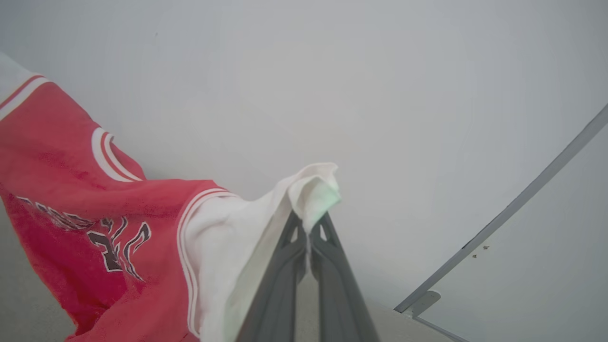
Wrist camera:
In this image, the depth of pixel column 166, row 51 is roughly 483 mm.
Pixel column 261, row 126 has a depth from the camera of 502 mm.
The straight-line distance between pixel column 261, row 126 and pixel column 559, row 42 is 485 mm.
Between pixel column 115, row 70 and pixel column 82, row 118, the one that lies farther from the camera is pixel column 115, row 70.
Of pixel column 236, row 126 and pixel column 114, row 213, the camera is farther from pixel column 236, row 126.
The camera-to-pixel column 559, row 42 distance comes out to 288 mm.
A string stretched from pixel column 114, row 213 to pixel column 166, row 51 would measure 426 mm.
